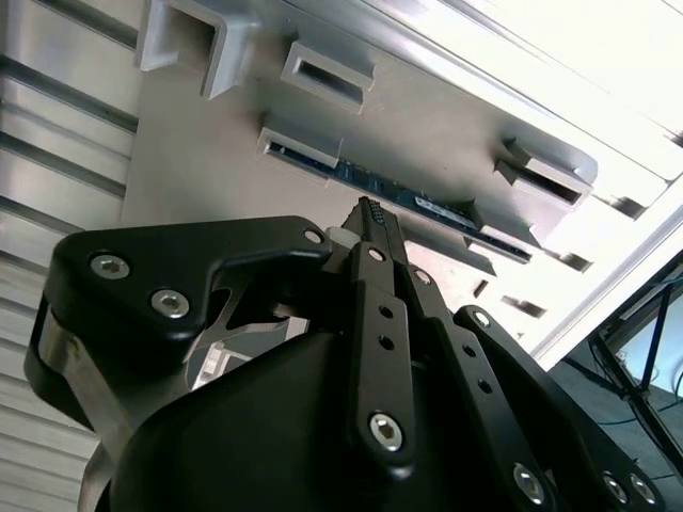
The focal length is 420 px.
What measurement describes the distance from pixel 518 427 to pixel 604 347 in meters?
1.288

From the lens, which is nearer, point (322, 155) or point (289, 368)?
point (289, 368)

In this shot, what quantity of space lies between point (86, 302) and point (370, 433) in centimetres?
5.2

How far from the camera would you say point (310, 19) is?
0.586 feet

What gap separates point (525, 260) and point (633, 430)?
186.7cm

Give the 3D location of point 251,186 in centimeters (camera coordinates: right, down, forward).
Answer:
(-4.6, -3.4, 21.9)

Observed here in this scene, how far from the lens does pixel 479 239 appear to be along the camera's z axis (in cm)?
19.8

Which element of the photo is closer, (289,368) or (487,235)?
(289,368)

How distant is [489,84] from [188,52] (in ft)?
0.437

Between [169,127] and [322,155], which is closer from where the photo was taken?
[322,155]

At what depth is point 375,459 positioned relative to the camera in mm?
60

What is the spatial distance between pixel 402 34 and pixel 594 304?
19.5 cm

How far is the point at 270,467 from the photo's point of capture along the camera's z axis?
0.197 feet

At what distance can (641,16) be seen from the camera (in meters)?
0.176

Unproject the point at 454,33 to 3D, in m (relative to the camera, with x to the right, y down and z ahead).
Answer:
(0.049, -0.095, 0.182)

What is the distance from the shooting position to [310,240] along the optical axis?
0.117 metres

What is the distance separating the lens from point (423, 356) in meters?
0.102

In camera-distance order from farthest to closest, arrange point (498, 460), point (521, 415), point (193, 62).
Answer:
point (193, 62)
point (521, 415)
point (498, 460)

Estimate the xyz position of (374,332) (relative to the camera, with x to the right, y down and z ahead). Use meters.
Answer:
(0.007, 0.016, 0.087)

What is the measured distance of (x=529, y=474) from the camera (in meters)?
0.069

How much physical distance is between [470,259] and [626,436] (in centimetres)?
188.1

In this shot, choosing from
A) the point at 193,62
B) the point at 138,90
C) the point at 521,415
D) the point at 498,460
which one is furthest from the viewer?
the point at 138,90

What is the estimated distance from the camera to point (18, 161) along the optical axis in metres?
0.224
